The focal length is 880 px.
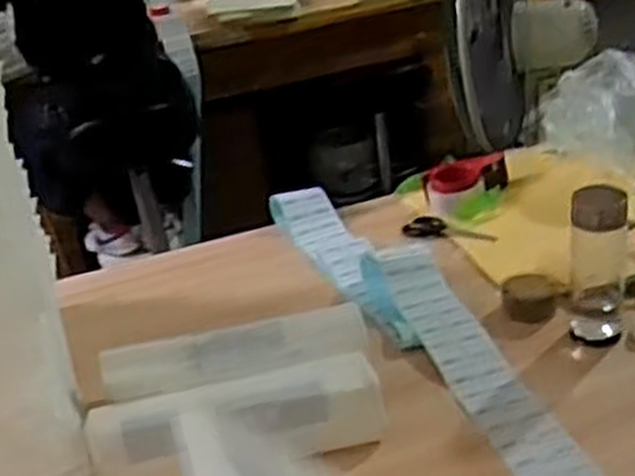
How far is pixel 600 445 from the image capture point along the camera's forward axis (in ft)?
2.947

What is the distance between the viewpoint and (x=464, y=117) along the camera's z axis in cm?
154.0

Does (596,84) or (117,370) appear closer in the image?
(117,370)

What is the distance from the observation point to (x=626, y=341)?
3.325ft

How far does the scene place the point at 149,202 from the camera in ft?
7.614

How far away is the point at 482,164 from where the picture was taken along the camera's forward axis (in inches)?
54.46

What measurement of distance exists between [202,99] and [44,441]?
192.1cm

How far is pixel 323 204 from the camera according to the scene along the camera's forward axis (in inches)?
54.74

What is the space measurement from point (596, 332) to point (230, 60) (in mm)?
1819

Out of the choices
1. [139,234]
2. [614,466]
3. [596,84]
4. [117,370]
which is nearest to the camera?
[614,466]

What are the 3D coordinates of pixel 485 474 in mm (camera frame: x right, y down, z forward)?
(167, 235, 853)

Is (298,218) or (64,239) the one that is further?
(64,239)

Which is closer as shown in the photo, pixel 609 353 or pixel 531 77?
pixel 609 353

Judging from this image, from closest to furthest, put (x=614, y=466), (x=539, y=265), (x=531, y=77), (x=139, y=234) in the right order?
(x=614, y=466)
(x=539, y=265)
(x=531, y=77)
(x=139, y=234)

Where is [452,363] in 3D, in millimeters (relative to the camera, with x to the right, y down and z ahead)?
(159, 148, 1020)

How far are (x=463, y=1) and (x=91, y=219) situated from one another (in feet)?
4.810

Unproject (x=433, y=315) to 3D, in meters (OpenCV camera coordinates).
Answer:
(0.148, 0.099, 1.111)

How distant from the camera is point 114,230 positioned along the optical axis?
8.620 ft

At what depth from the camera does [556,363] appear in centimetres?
103.0

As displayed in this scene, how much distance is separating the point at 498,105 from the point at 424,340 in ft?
2.397

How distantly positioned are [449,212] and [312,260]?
232mm

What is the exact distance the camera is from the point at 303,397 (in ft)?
2.964

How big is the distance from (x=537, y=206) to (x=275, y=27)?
1524mm
